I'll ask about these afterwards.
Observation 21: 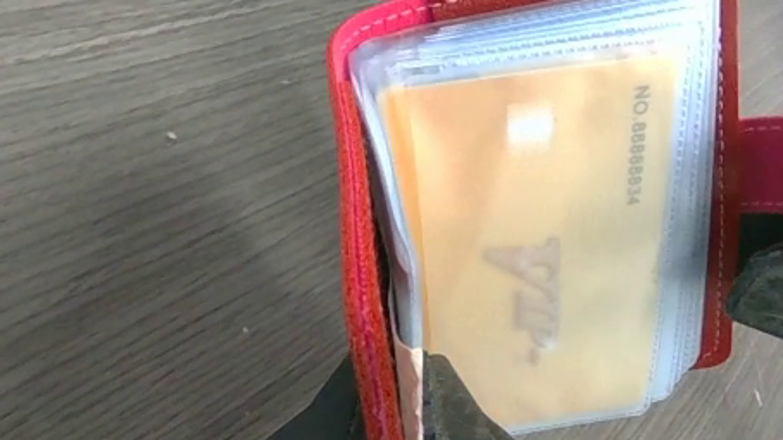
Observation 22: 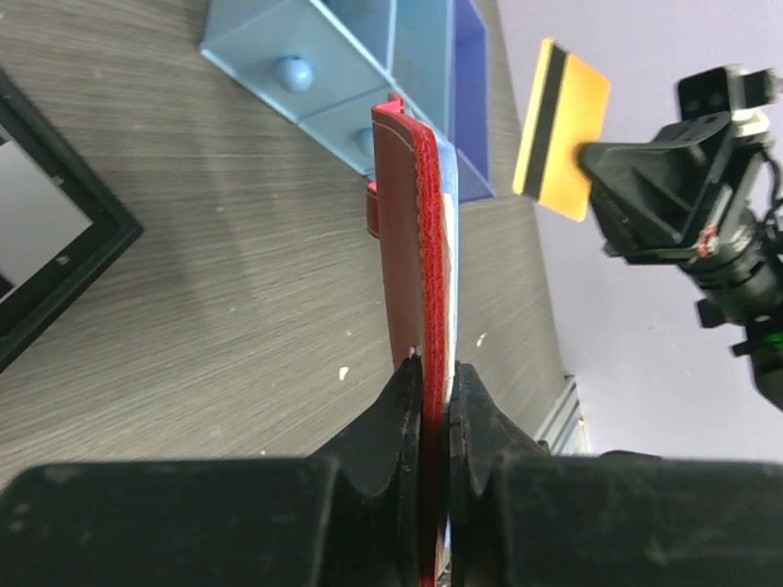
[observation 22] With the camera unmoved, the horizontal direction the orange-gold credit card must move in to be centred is left.
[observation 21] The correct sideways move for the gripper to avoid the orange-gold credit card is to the left.
